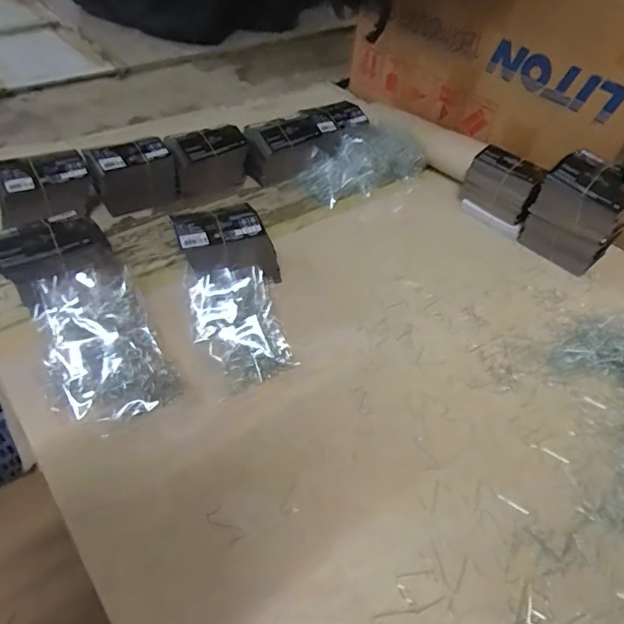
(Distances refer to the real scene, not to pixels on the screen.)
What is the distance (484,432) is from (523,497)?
6.7cm

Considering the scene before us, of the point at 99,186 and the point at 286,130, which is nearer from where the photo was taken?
the point at 99,186

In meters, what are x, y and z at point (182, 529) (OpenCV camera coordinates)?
(-0.105, 0.177, 0.399)

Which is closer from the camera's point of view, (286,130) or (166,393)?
(166,393)

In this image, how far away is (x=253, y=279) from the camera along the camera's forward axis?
0.558 metres

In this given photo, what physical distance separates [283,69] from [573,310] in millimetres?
797

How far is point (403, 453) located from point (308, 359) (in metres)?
0.139

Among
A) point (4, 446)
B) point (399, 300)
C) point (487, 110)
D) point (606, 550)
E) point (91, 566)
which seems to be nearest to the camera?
point (91, 566)

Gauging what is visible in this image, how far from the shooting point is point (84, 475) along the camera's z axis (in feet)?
1.387

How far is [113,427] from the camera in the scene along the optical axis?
0.454 metres

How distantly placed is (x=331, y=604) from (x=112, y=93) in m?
0.945

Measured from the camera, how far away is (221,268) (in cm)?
55.4

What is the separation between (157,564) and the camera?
0.380 m

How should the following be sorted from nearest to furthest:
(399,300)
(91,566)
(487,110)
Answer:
(91,566) → (399,300) → (487,110)

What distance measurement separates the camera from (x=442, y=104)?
88.2 centimetres

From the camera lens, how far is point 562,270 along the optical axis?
672 millimetres

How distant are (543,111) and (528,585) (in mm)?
652

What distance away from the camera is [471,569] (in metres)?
0.397

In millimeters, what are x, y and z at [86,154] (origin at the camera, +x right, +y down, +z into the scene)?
(-291, -203, 633)

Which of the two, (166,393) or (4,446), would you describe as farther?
(4,446)

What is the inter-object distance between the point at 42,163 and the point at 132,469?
1.345 ft

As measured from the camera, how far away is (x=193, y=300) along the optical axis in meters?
0.540

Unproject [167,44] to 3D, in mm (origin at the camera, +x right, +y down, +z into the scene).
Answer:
(-334, -618, 1132)
